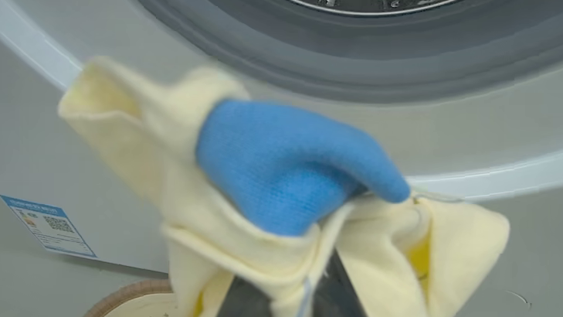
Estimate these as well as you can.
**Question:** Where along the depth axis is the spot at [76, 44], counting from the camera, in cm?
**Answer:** roughly 23.1 cm

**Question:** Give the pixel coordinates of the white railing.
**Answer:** I can't find the white railing in this picture.

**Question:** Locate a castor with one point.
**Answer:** I don't see any castor in this image.

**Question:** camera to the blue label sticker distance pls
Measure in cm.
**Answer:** roughly 38.7 cm

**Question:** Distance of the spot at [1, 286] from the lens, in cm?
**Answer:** roughly 43.8 cm

